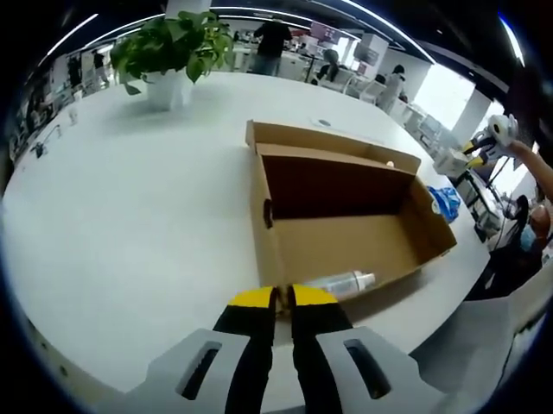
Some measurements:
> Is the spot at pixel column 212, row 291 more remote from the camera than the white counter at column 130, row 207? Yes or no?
No
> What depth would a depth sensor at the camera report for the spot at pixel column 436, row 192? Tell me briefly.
About 37.3 cm from the camera.
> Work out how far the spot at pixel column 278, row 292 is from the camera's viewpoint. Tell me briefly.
Maybe 11.0 cm.
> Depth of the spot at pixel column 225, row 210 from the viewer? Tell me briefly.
Estimated at 24.0 cm.
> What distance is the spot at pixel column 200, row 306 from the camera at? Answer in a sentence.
It's 15.6 cm away.
